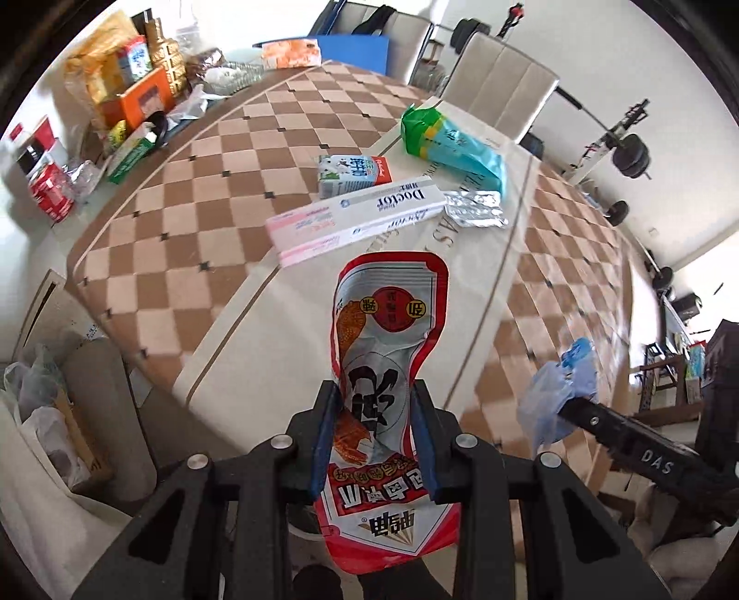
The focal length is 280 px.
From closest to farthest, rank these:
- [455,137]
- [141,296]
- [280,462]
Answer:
[280,462] → [141,296] → [455,137]

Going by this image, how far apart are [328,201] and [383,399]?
243mm

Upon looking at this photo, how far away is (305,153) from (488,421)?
402 mm

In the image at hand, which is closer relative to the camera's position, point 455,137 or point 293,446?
point 293,446

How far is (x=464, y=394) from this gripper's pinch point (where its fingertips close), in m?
0.173

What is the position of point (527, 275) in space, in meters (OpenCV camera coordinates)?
(0.213, -0.047, 0.340)

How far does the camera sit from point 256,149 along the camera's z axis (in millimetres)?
332

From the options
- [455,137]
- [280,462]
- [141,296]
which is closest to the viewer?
[280,462]

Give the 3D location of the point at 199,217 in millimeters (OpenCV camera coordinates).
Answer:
(-200, -109, 278)

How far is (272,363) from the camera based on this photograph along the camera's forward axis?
241 mm

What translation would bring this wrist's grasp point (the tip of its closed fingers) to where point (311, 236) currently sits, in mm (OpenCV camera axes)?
(-58, -110, 147)

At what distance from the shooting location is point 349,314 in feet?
0.374

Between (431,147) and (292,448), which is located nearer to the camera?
(292,448)

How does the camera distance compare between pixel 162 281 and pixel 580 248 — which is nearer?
pixel 162 281

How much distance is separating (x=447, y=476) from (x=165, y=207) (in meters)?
0.391

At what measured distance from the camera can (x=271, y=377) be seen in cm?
23.6

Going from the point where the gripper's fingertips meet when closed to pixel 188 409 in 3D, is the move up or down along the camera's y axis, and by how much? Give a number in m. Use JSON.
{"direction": "down", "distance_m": 0.057}

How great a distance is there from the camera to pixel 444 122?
34.7 centimetres

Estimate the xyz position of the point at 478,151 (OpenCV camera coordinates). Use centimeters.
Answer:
(16.6, -24.4, 36.4)

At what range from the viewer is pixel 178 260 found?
25.6 cm

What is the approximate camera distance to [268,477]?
0.204 ft

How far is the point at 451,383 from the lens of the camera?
0.267 metres

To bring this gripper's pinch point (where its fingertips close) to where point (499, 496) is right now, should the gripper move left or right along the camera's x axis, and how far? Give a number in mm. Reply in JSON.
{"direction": "right", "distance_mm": 33}

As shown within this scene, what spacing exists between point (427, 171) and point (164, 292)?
1.229 ft

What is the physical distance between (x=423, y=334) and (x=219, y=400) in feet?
0.663

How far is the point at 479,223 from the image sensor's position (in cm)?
34.9

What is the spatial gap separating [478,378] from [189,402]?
0.286 m
